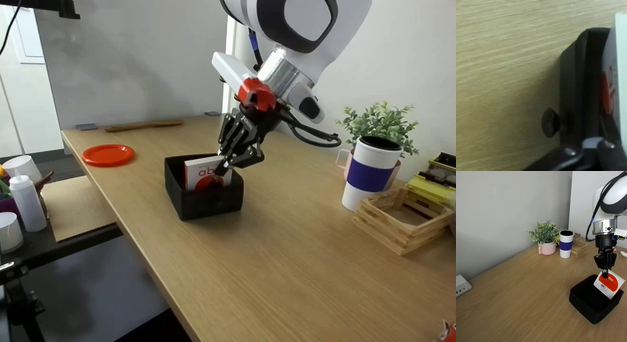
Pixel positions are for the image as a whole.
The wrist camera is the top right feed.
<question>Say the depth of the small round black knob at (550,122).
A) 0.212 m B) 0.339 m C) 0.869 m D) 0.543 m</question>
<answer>A</answer>
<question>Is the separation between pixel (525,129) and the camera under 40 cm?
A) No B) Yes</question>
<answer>B</answer>
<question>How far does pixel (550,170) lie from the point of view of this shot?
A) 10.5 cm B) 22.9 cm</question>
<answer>A</answer>
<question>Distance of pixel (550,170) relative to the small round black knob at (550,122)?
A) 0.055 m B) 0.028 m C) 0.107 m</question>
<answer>C</answer>
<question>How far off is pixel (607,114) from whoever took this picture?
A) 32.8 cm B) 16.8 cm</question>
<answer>B</answer>
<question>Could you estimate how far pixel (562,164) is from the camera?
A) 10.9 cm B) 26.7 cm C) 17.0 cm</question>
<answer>A</answer>
